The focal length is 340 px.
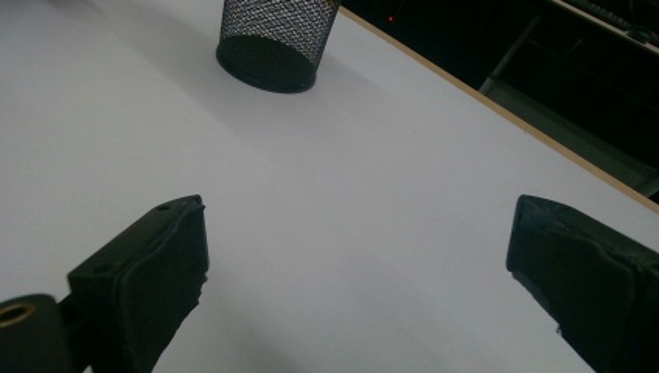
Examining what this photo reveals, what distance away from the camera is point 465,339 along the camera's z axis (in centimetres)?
16.2

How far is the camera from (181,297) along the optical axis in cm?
7.5

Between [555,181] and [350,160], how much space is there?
21.9cm

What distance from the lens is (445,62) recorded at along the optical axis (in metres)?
1.621

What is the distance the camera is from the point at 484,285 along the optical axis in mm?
191

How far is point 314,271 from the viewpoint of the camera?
0.160m

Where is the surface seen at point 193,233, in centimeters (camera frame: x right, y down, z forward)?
(-3.3, 1.1, 8.1)

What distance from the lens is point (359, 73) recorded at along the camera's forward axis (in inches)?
13.31

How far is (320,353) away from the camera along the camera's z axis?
13.5 centimetres

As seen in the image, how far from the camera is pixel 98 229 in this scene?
0.140 meters

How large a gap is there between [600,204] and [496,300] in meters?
0.214

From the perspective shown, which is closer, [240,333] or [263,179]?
[240,333]

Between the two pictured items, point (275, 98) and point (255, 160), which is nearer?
point (255, 160)

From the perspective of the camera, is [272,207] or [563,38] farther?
[563,38]

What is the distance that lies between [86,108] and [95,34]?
0.086 metres

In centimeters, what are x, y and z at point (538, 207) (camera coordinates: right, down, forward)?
(5.1, 0.5, 8.1)

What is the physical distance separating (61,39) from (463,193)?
293 mm
